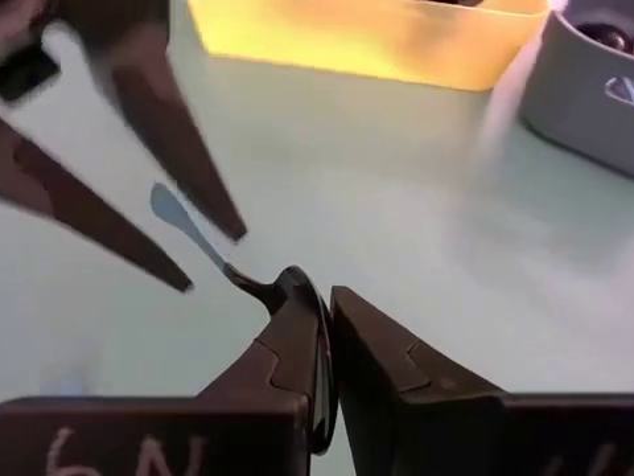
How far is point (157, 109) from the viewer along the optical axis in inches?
4.22

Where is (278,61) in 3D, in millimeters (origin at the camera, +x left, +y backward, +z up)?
(31, -337, 140)

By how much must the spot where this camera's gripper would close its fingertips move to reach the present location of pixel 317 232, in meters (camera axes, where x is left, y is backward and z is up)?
(0.004, -0.153, 0.021)

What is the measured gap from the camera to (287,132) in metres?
0.305

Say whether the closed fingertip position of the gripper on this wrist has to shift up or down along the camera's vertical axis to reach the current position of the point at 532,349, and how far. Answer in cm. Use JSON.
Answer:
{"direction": "down", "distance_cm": 4.1}

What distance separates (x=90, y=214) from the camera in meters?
0.103

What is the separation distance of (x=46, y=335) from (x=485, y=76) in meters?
0.333

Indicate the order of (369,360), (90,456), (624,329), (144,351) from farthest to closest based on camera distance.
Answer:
(624,329), (144,351), (369,360), (90,456)

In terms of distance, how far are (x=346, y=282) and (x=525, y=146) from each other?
17.1 cm

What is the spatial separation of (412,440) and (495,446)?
2.0 centimetres

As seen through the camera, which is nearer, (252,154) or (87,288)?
(87,288)

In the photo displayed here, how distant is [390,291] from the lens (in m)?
0.245

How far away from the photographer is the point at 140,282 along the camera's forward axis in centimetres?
23.9

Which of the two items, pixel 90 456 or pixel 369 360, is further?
pixel 369 360

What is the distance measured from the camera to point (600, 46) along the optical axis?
24.2 cm

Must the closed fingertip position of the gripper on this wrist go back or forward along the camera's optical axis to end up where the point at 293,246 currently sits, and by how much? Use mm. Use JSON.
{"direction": "forward", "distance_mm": 147}

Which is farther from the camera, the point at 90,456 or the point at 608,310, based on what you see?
the point at 608,310

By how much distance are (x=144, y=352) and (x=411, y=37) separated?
0.876 ft

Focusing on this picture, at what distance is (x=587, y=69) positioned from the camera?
0.255m

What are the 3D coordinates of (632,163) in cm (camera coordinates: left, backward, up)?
(-20.2, -28.5, 4.8)

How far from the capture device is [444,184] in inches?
11.34

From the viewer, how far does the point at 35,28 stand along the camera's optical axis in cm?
11.0

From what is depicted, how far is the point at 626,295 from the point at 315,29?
0.262 meters

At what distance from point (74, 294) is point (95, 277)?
0.014 m

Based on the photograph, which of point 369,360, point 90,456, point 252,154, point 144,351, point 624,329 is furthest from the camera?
point 252,154

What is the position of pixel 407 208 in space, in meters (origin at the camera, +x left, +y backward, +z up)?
(-0.057, -0.277, 0.019)

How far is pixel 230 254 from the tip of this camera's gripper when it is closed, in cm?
15.3
